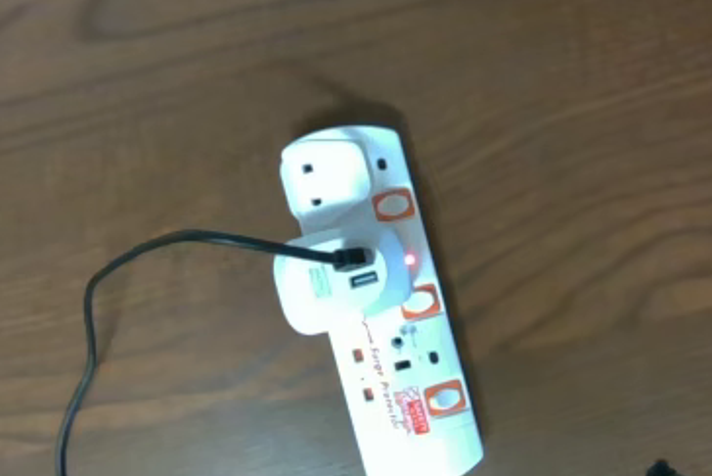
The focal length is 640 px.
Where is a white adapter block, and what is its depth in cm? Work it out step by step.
Pixel: (343, 165)
Edges: (302, 331), (441, 293)
Span in the image = √((441 - 302)² + (331 - 293)²) = 144 px
Actual span ≈ 8.1 cm
Distance from the camera = focal length · actual span / span in the image = 640 · 8.1 / 144 = 36.0 cm
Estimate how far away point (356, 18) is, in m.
0.37
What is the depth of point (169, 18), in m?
0.40
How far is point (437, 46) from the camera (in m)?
0.36
